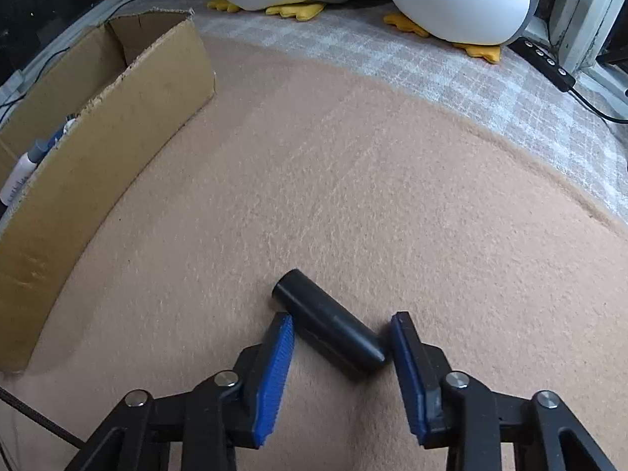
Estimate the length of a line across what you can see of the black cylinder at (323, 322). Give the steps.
True span ≈ 5.4 cm
Edge pixels: (277, 283), (378, 369)
Span in pixels = √((378 − 277)² + (369 − 283)²) = 133 px
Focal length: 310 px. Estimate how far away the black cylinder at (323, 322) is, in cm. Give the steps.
Distance = focal length × true span / span in pixels = 310 × 5.4 / 133 = 12.6 cm
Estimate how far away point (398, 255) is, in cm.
14.0
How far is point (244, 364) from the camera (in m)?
0.087
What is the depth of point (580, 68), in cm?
19.7
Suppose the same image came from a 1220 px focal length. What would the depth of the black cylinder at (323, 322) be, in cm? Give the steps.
Distance = focal length × true span / span in pixels = 1220 × 5.4 / 133 = 49.5 cm
